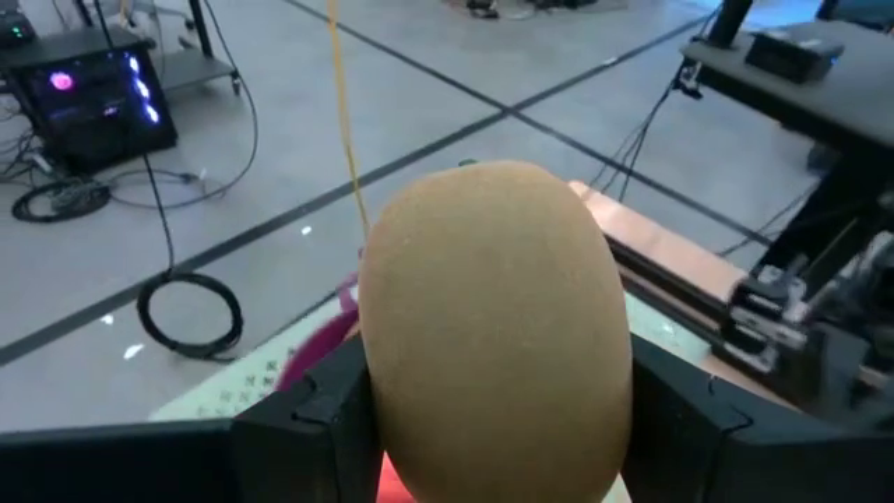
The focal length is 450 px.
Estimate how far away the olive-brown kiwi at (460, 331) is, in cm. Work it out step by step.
Real span ≈ 4.6 cm
Edges: (359, 331), (629, 331)
Span in pixels = 629 − 359 = 270 px
Distance = focal length × real span ÷ span in pixels = 450 × 4.6 ÷ 270 = 7.7 cm
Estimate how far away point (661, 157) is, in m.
2.56
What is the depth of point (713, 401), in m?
0.07
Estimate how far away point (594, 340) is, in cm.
7.2
